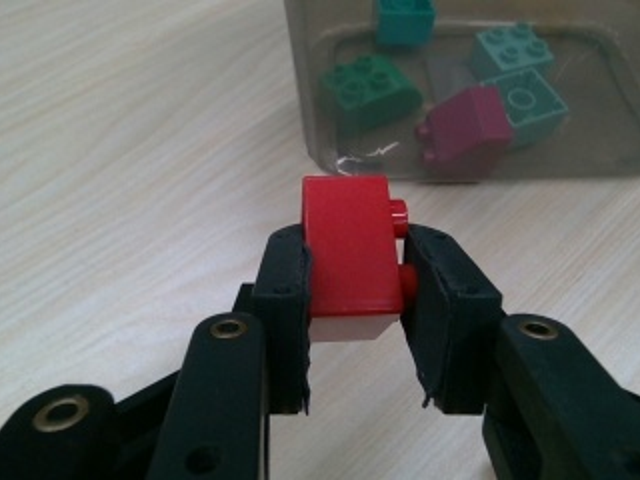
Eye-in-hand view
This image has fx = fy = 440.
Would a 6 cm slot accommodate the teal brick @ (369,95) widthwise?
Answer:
yes
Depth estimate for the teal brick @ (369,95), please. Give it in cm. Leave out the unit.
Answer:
16.5
